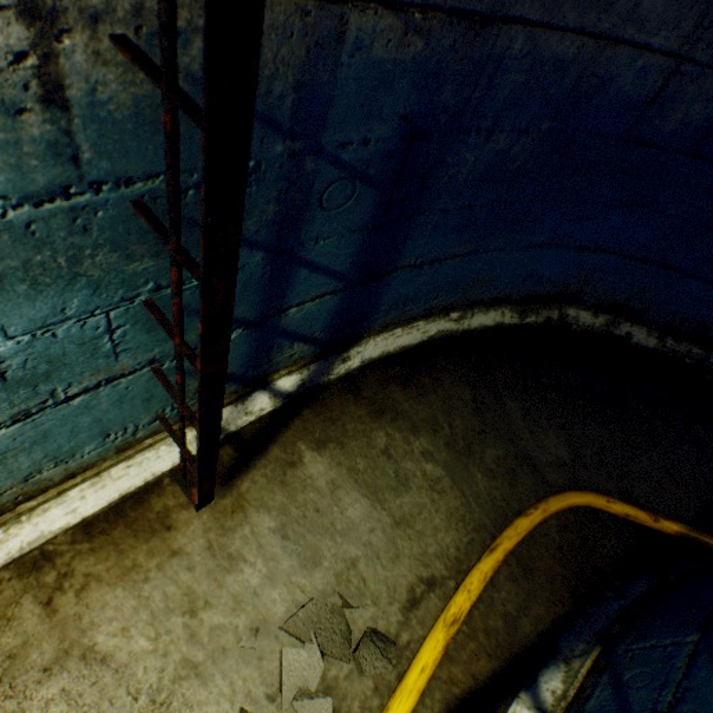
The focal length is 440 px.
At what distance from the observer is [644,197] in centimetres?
248

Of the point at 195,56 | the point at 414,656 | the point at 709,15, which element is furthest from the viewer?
the point at 709,15

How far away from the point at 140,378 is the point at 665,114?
8.22ft

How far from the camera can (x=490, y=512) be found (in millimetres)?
2124

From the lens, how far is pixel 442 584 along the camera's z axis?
1848mm

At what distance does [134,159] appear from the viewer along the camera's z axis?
892 millimetres

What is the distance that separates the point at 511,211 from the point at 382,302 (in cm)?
78

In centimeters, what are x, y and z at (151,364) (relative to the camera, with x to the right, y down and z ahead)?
(-64, 3, 139)

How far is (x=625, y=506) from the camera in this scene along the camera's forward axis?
229cm

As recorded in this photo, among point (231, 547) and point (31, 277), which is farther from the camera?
point (231, 547)

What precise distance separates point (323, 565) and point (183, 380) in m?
0.99

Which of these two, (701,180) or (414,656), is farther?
(701,180)

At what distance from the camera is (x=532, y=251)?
2.59 metres

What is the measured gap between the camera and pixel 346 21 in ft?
3.27

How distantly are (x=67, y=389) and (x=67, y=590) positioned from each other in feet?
2.54

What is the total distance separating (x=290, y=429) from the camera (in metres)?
2.09

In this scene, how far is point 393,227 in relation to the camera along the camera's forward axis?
1771 mm

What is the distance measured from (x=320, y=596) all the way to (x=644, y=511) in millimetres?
1782

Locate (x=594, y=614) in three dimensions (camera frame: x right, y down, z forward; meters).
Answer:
(1.03, 1.12, 1.87)

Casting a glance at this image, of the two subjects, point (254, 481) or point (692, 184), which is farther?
point (692, 184)

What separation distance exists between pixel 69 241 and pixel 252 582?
1330 mm

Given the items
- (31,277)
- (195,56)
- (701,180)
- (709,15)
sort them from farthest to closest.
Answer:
(701,180) > (709,15) > (31,277) > (195,56)

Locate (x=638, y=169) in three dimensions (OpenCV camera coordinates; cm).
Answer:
(146, -96, 230)
